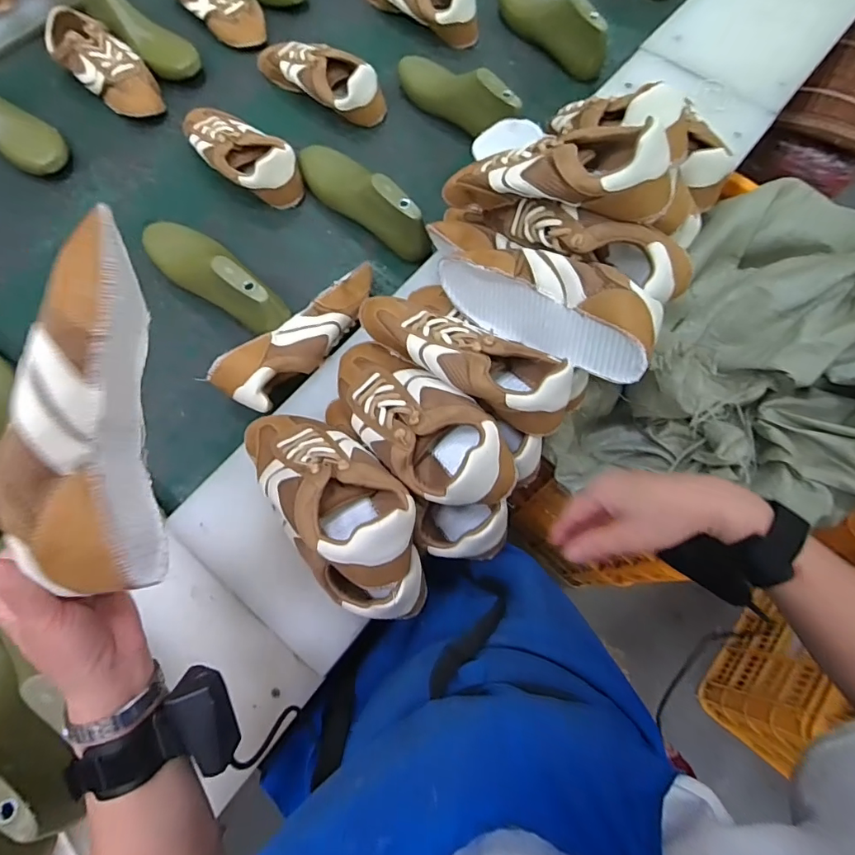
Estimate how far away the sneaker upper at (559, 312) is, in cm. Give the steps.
Edges: (428, 231), (659, 327)
True size ~ 26.7 cm
Size in pixels = sqrt((659 - 428)**2 + (327 - 231)**2) = 250 px
Focal length ~ 480 px
Depth = focal length * true size / size in pixels = 480 * 26.7 / 250 = 51.3 cm
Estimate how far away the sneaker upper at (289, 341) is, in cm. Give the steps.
Edges: (206, 380), (373, 271)
True size ~ 25.3 cm
Size in pixels = sqrt((373 - 206)**2 + (380 - 271)**2) = 199 px
Depth = focal length * true size / size in pixels = 480 * 25.3 / 199 = 61.0 cm
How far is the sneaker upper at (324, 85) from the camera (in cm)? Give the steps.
Edges: (261, 51), (386, 114)
True size ~ 23.0 cm
Size in pixels = sqrt((386 - 261)**2 + (114 - 51)**2) = 140 px
Depth = focal length * true size / size in pixels = 480 * 23.0 / 140 = 78.9 cm
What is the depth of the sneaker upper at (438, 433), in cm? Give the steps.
Edges: (337, 376), (514, 487)
True size ~ 21.2 cm
Size in pixels = sqrt((514 - 337)**2 + (487 - 376)**2) = 209 px
Depth = focal length * true size / size in pixels = 480 * 21.2 / 209 = 48.7 cm
